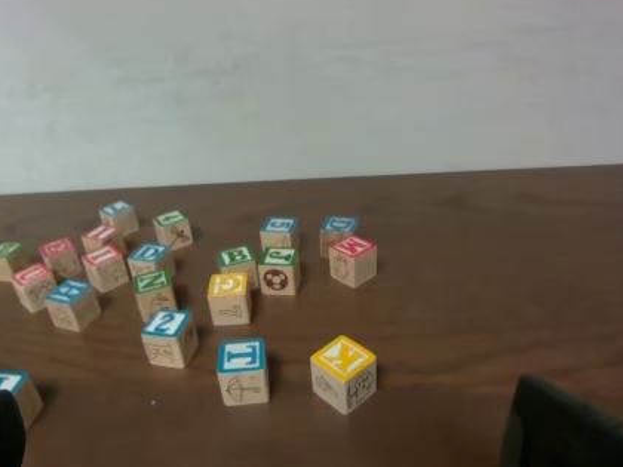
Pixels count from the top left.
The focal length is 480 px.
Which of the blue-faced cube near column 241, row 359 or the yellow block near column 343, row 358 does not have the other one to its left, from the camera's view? The blue-faced cube.
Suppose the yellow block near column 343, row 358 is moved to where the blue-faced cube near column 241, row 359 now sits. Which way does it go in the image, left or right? Left.
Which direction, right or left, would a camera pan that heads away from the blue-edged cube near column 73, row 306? Right.
